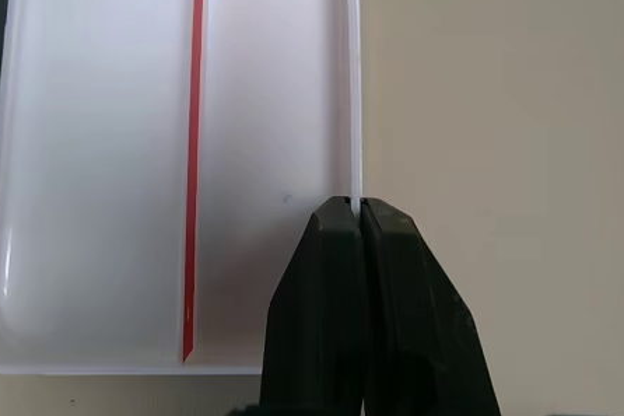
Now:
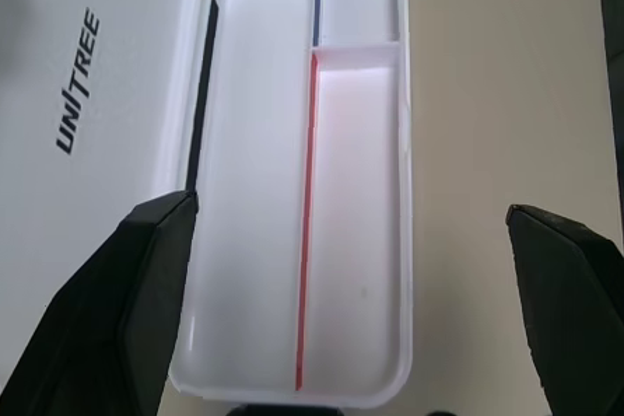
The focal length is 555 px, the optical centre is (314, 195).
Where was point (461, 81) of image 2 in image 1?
[616, 60]
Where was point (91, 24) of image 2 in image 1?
out of view
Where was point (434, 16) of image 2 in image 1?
out of view
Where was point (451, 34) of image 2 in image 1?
out of view
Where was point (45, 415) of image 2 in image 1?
on the gripper
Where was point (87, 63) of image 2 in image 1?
out of view
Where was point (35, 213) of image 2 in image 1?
out of view
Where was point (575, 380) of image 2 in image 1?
on the gripper
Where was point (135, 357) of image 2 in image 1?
on the gripper
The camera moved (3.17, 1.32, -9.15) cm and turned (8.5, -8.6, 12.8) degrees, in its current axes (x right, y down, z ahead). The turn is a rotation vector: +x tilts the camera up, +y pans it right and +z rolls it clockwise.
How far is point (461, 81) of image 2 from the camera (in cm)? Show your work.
Match in image 1: (616, 60)
Lens distortion: small
Without the rotation = (616, 60) rotated by (-8.5, 8.6, -12.8) degrees = (688, 60)
Parallax in x = 688 - 461 = 227 px
Pixels from centre = 688 - 314 = 374 px
Depth = (focal length * move right - pixels from centre * move ahead) / parallax = (555 * 3.17 - 374 * (-9.15)) / 227 = (1759.35 - (-3422.1)) / 227 = 5181.45 / 227 = 22.8 cm
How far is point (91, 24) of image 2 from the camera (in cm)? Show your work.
Match in image 1: out of view, so can't triangulate
Estimated depth ~ 19.6 cm
